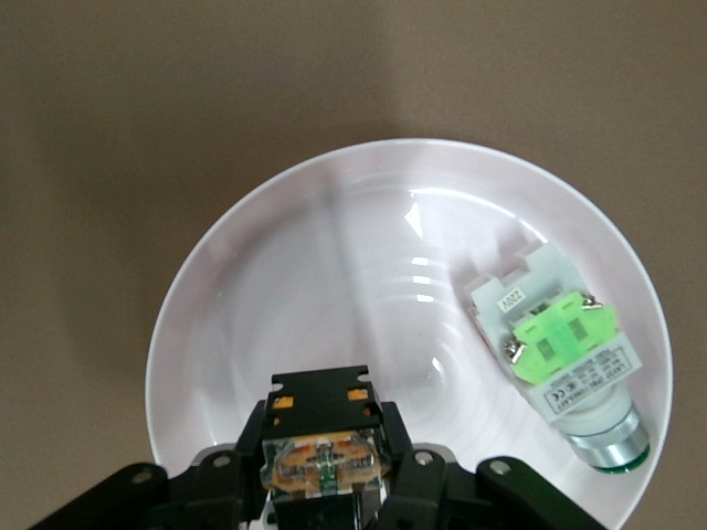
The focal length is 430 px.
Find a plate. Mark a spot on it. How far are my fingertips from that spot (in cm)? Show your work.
Where the fingertips would meet: pixel (327, 422), depth ≈ 16.4 cm
Plate: pixel (339, 265), depth ≈ 15.5 cm
Forward = object depth - fingertip depth = 15.5 - 16.4 = -0.9 cm
Right of the fingertips ≈ 0.5 cm
Down from the fingertips ≈ -6.0 cm
Distance = √(forward² + right² + down²) = √((-0.9)² + 0.5² + (-6.0)²) = 6.1 cm
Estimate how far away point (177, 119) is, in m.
0.15
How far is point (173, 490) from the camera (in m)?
0.11
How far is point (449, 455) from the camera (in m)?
0.12
